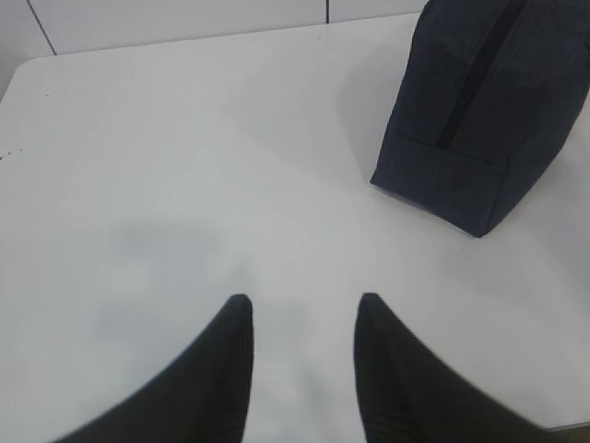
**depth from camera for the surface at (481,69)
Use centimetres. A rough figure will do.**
~34 cm

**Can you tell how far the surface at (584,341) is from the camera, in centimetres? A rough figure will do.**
~37 cm

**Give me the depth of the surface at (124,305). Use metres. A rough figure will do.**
~0.42 m

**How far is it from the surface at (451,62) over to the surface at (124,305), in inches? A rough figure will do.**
~14 in

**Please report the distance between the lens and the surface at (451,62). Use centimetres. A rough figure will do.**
~35 cm

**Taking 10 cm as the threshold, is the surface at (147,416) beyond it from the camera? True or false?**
False

